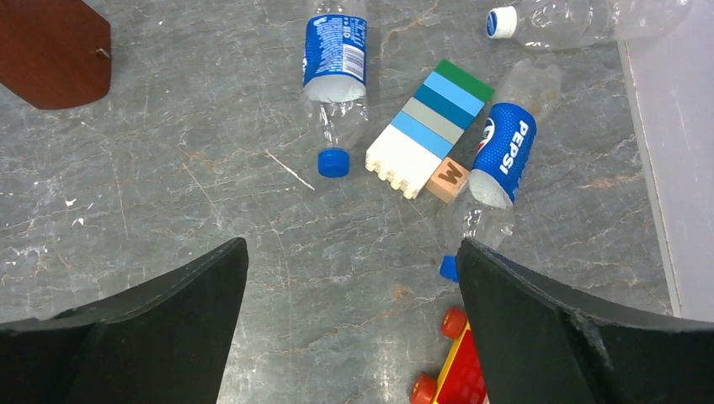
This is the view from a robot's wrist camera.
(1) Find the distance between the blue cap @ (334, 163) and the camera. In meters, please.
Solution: approximately 0.336 m
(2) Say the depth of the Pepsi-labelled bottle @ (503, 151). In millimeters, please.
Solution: approximately 320 mm
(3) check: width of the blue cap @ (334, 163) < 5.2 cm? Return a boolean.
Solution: true
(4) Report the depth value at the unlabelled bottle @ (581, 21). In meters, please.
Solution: approximately 0.392 m
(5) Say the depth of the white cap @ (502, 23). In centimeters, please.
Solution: approximately 38.0 cm
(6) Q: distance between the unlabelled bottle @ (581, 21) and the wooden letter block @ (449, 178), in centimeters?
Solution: approximately 23.8 cm
